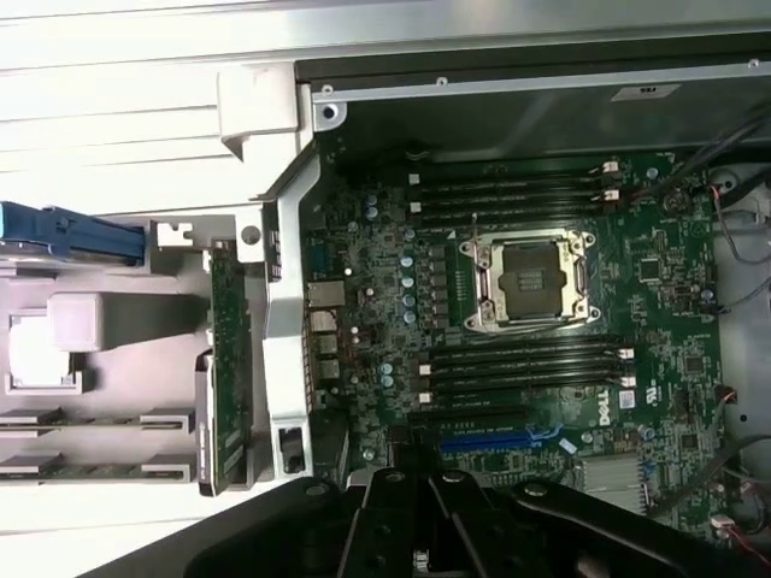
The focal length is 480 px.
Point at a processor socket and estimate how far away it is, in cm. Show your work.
Location: (531, 277)
Endpoints: (475, 284), (587, 276)
Span in the image = √((587 - 475)² + (284 - 276)²) = 112 px
Physical span ≈ 8.4 cm
Depth = focal length × physical span / span in the image = 480 × 8.4 / 112 = 36.0 cm
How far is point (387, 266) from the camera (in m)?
0.355
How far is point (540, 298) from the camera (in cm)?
35.4
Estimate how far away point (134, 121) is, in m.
0.374
